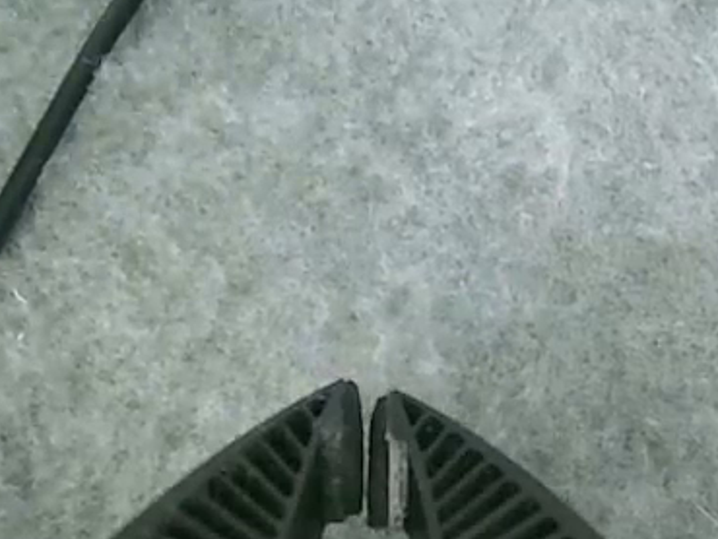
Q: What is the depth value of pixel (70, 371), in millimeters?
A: 148
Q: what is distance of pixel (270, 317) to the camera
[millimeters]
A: 157
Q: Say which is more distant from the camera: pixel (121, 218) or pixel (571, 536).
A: pixel (121, 218)
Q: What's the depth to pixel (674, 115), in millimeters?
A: 189
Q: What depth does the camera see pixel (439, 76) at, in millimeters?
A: 178
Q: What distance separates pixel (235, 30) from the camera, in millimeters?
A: 170
